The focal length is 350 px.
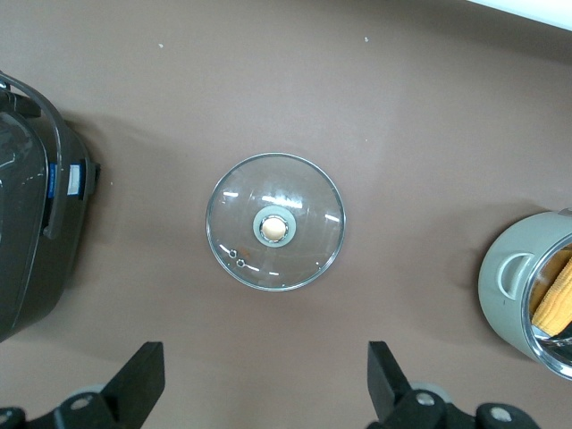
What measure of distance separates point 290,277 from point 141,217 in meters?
0.279

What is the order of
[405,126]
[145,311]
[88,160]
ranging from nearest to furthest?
[88,160], [405,126], [145,311]

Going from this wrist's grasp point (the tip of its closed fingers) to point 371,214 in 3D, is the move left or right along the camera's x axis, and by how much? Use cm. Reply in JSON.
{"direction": "right", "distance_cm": 15.3}

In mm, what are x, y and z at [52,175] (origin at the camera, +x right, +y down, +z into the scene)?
(-311, -56, 452)

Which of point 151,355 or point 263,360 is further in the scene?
point 263,360

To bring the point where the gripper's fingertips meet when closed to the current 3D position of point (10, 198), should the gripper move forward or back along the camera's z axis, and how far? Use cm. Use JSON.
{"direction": "forward", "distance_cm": 25.3}

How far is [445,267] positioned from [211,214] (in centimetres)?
42.1

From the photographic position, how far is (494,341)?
62.5cm

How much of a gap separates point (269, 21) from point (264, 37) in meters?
0.027

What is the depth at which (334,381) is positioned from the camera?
0.633m

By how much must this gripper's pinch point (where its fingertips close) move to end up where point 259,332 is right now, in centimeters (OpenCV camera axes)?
(-4.2, 14.2, 45.8)

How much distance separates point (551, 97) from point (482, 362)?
47.7 centimetres

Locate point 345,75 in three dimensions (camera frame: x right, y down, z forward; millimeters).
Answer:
(93, -236, 569)

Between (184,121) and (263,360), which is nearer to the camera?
(184,121)

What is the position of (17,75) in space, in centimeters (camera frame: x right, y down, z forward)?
(-44.8, -23.6, 56.8)

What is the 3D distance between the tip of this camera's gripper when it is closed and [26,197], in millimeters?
425

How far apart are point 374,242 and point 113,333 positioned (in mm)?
495

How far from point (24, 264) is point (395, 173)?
563 mm

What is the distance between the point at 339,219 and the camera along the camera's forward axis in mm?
597

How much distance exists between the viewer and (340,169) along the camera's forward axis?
58.8 cm

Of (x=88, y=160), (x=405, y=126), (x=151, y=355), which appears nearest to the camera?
(x=151, y=355)

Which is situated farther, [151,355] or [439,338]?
[439,338]

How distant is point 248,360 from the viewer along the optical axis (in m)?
0.628

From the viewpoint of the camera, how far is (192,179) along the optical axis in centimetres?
59.0

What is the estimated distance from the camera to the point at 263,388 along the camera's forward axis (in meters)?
0.634

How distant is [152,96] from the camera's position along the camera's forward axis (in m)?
0.573

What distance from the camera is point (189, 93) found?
0.573m
